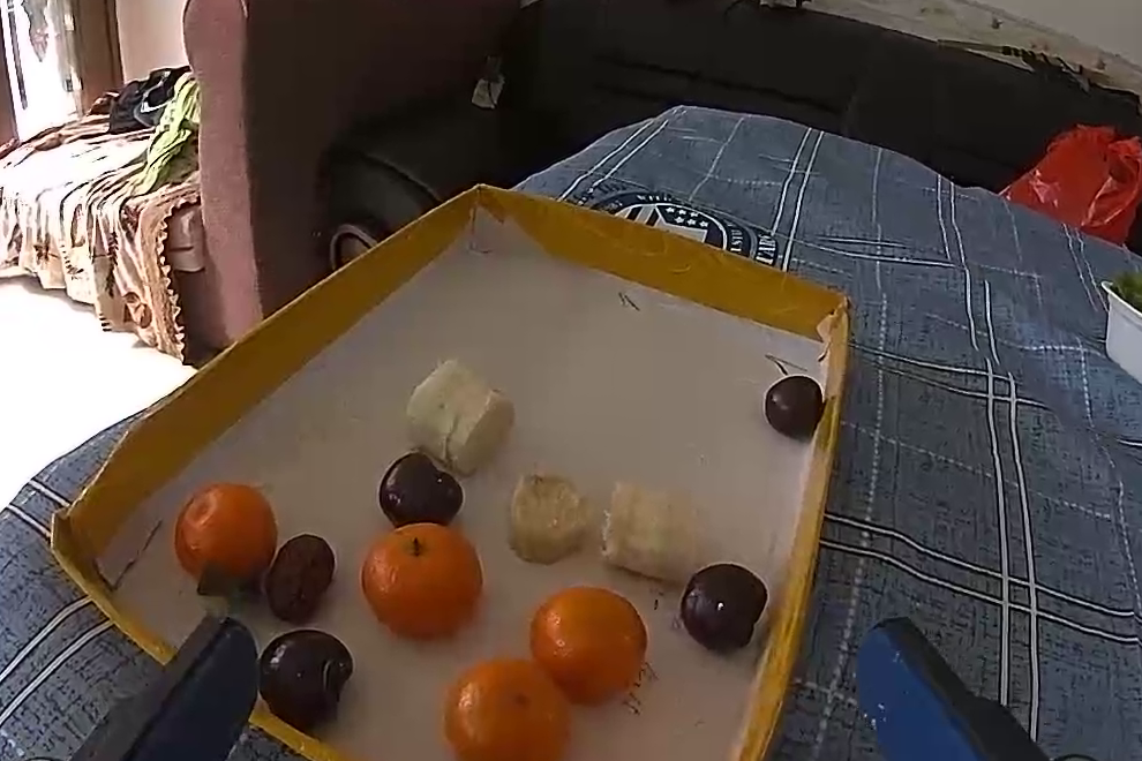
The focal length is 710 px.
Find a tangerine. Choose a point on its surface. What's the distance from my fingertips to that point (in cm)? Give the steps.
Where the fingertips would meet: at (557, 598), depth: about 13.1 cm
Tangerine: at (423, 577), depth: about 21.1 cm
Ahead = object depth - fingertip depth = 21.1 - 13.1 = 8.0 cm
Right of the fingertips: about -4.1 cm
Down from the fingertips: about 1.5 cm
Distance = sqrt(ahead^2 + right^2 + down^2) = sqrt(8.0^2 + (-4.1)^2 + 1.5^2) = 9.1 cm
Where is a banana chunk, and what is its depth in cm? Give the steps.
Location: (461, 415)
Edges: (416, 388), (496, 450)
Span in the image = sqrt((496 - 416)^2 + (450 - 388)^2) = 101 px
Real span: about 4.0 cm
Depth = focal length * real span / span in the image = 710 * 4.0 / 101 = 28.1 cm
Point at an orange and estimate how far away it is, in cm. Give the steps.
Location: (584, 634)
Edges: (550, 596), (631, 685)
Span in the image = sqrt((631 - 550)^2 + (685 - 596)^2) = 120 px
Real span: about 3.7 cm
Depth = focal length * real span / span in the image = 710 * 3.7 / 120 = 21.9 cm
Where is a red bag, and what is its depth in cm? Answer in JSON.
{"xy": [1090, 181], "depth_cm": 90.1}
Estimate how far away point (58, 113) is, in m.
2.33
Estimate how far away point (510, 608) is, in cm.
23.7
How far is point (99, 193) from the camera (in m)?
1.50
